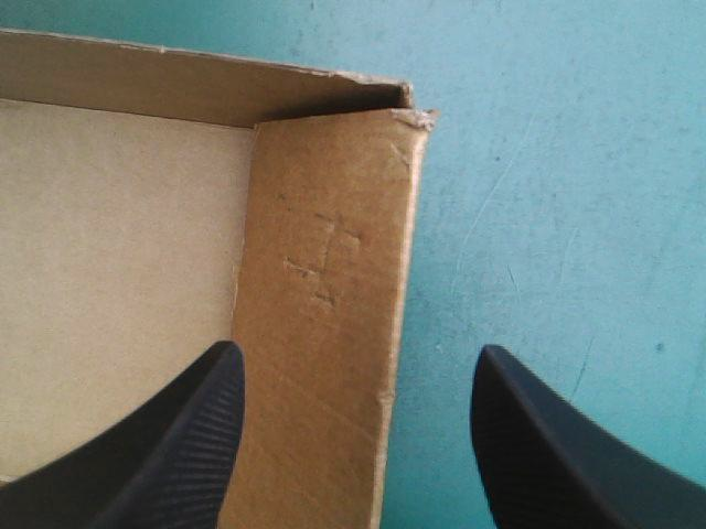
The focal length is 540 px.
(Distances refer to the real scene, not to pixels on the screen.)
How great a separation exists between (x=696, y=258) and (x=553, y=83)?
104 mm

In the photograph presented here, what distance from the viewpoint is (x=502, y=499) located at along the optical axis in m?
0.101

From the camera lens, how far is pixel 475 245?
25.1 cm

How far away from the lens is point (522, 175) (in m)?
0.251

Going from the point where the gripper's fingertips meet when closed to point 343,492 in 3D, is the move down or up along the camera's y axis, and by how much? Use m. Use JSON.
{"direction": "down", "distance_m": 0.040}

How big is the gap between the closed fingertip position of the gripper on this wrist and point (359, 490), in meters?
0.047

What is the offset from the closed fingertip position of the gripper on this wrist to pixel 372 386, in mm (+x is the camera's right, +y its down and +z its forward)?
(4, 8, 26)

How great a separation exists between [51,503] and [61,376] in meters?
0.209

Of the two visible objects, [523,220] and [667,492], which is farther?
[523,220]

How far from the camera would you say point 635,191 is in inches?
9.90

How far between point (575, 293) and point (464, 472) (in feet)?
0.319

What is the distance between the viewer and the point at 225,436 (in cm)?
10.7

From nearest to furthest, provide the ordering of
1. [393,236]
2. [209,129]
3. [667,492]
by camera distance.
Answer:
[667,492], [393,236], [209,129]

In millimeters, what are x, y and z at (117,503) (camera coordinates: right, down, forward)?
(-27, 30, 63)

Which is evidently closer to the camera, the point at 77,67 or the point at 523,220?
the point at 77,67

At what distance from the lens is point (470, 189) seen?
9.86 inches

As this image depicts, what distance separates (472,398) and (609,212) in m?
0.168

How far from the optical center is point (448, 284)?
0.251 meters

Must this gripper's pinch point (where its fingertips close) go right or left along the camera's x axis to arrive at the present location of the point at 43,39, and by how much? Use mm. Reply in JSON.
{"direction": "left", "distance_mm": 84}

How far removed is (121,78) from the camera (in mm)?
181

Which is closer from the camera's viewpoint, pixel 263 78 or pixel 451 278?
pixel 263 78

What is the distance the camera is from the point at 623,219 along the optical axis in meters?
0.252

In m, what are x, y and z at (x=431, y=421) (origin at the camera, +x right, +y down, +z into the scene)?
(0.037, 0.085, 0.253)

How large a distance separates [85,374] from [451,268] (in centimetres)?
17.2

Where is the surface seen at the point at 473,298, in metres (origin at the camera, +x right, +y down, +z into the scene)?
(0.056, 0.027, 0.252)

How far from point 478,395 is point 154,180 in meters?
0.182

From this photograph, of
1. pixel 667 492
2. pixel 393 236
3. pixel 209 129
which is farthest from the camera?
pixel 209 129
